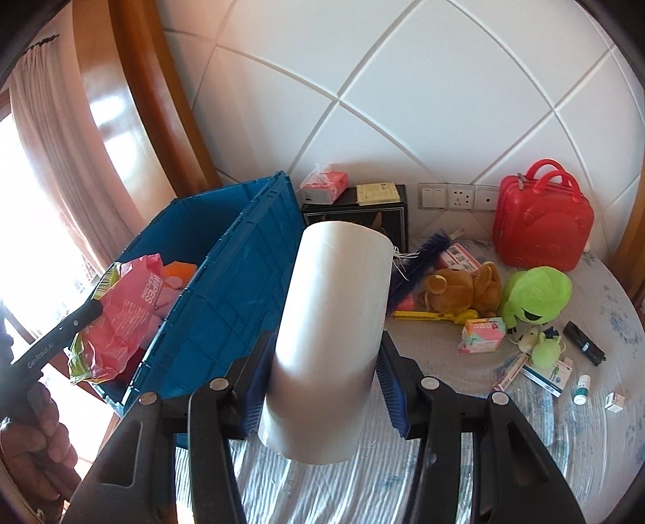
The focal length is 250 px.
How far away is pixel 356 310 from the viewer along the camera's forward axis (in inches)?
3.73

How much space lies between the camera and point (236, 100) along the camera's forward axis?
56.7 cm

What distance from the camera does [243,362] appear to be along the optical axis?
8.8cm

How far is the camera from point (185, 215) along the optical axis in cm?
68.8

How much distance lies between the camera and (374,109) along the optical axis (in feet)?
1.69

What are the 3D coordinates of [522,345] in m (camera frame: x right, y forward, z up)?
(0.410, 0.366, -0.147)

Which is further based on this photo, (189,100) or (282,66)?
(189,100)

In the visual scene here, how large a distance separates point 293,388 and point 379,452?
39.4 cm

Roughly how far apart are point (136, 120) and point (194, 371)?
0.76 metres

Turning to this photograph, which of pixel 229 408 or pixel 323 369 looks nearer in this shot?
pixel 229 408

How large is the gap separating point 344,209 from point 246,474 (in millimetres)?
647

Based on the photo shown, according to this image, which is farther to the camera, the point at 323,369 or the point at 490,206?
the point at 490,206

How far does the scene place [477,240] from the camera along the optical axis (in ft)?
2.16

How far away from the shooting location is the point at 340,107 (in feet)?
1.75

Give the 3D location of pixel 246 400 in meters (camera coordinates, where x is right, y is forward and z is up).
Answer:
(-0.024, 0.070, -0.041)

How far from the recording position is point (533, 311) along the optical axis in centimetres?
31.3

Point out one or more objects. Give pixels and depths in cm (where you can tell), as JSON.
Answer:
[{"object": "white roll", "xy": [335, 315], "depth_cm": 9.4}, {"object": "brown teddy", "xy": [464, 288], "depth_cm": 43.4}, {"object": "tissue pack", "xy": [325, 184], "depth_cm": 59.5}, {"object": "red toy suitcase", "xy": [542, 226]}, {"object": "black box", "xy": [355, 214], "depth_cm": 60.6}, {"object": "bed", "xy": [578, 457]}]

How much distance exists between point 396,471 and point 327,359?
0.40m
